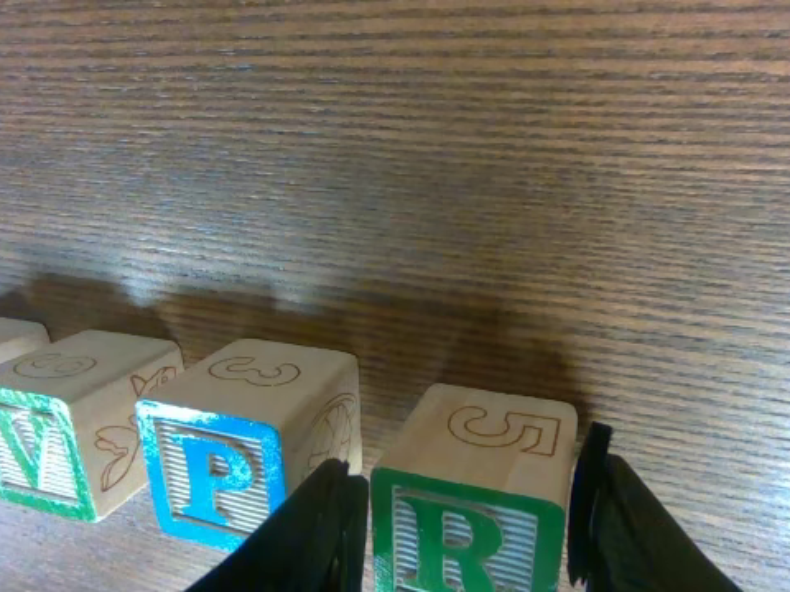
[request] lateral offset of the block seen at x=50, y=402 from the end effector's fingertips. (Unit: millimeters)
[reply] Around 75 mm left.
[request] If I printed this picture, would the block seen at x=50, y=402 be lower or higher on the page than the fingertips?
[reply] In the picture, the block seen at x=50, y=402 appears higher than the fingertips.
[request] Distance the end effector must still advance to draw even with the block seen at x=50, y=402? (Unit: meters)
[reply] 0.013 m along the approach axis.
